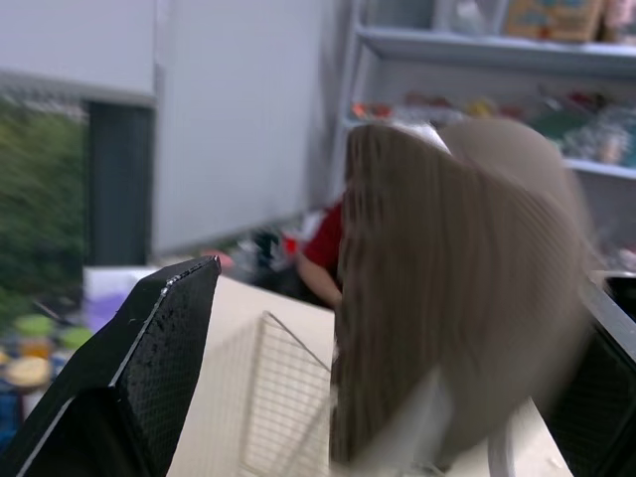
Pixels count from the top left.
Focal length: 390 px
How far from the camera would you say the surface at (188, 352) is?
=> Close to 8cm.
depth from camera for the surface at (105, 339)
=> Close to 6cm.
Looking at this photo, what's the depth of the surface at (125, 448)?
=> Estimated at 6cm.
